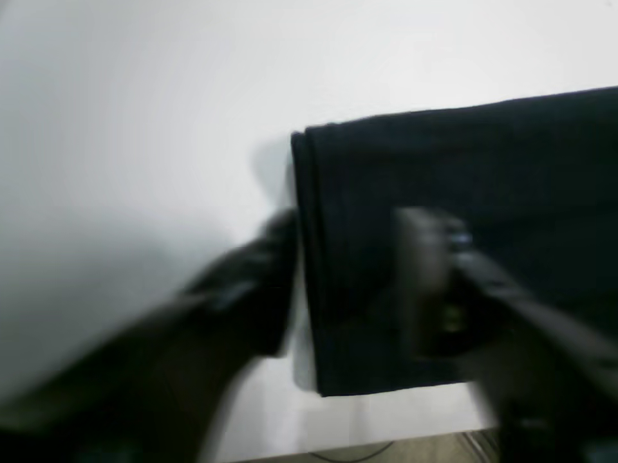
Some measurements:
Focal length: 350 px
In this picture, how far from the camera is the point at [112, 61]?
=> 10.1 inches.
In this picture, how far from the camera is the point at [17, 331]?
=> 10.2 inches.
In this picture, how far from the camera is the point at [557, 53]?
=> 7.6 inches.
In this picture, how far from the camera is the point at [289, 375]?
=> 8.5 inches.
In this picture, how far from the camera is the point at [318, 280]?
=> 7.0 inches.
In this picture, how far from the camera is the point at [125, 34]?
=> 10.1 inches.
